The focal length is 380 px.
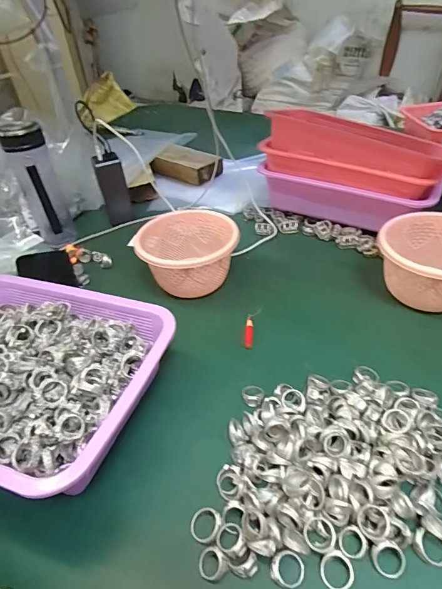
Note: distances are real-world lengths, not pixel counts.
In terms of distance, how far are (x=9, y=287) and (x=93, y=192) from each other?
39.5 centimetres

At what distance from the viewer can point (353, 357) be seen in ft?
1.577

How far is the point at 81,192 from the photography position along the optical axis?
2.644ft

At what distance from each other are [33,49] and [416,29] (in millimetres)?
1663

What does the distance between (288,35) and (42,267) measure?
175.4cm

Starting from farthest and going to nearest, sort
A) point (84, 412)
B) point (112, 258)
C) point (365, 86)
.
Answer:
point (365, 86) → point (112, 258) → point (84, 412)

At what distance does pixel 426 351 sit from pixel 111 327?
388 mm

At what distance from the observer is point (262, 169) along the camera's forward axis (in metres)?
0.693

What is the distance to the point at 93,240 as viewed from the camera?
0.733 metres

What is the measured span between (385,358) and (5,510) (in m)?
0.440

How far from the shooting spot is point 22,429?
0.356m

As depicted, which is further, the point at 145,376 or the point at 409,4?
the point at 409,4

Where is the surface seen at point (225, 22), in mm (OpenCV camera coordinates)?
(20, -1161, 1615)

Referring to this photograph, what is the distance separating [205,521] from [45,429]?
166 mm

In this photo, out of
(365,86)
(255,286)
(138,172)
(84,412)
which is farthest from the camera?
(365,86)

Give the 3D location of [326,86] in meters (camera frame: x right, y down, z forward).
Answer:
(0.474, -0.935, 1.698)

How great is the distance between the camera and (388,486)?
0.330 m

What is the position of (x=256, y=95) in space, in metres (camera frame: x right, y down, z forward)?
(0.187, -1.053, 2.004)

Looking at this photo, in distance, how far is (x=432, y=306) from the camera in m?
0.498

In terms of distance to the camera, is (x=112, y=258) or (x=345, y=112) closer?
(x=112, y=258)

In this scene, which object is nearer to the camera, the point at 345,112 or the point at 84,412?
the point at 84,412

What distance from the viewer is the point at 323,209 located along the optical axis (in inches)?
26.85

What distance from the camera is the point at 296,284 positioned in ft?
1.935
